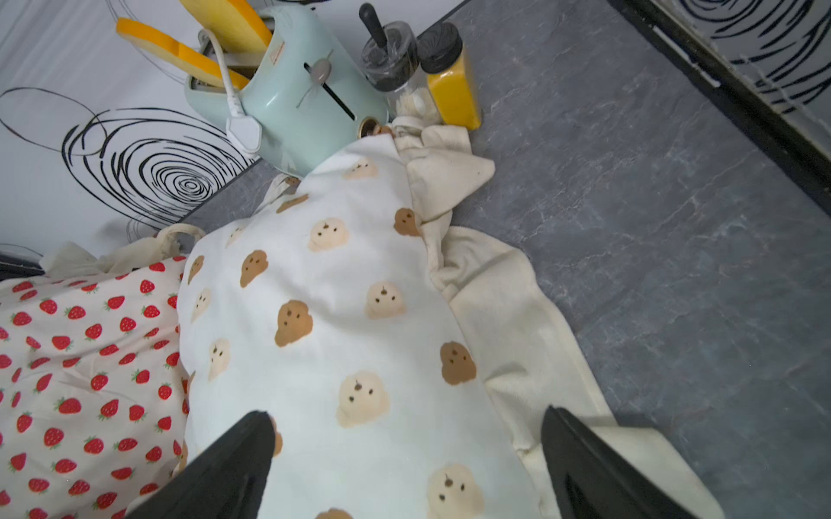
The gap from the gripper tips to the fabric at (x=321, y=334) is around 16.2 cm.
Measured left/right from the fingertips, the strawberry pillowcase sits 37.0 cm to the left.
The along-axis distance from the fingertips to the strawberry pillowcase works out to 18.0 cm.
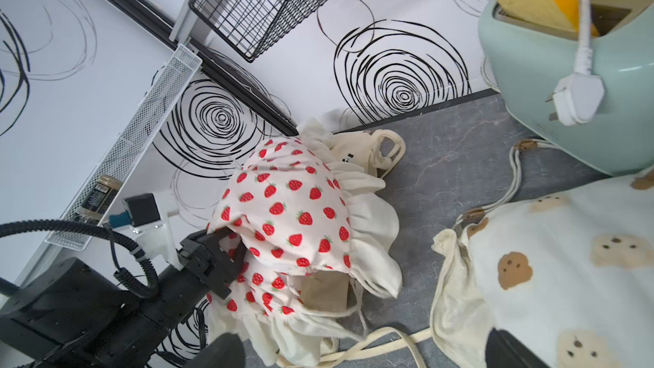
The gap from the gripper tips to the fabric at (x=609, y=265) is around 20.6 cm.
